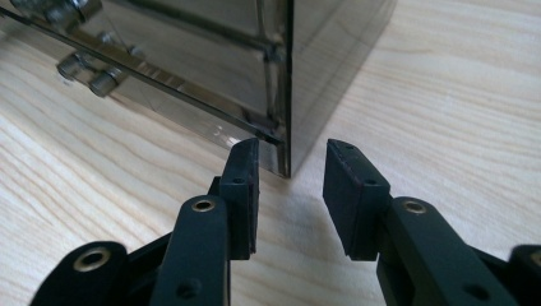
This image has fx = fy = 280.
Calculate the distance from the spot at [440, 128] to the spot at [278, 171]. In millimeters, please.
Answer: Just about 84 mm.
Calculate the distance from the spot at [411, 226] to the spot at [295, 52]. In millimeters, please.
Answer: Just about 48 mm.
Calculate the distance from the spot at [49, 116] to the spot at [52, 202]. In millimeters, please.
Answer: Just about 56 mm.
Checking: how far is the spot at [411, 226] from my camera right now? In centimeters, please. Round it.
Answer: Maybe 6 cm.
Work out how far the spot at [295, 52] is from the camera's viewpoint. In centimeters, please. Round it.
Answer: 7 cm or so.
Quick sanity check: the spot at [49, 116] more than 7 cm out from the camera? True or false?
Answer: True.
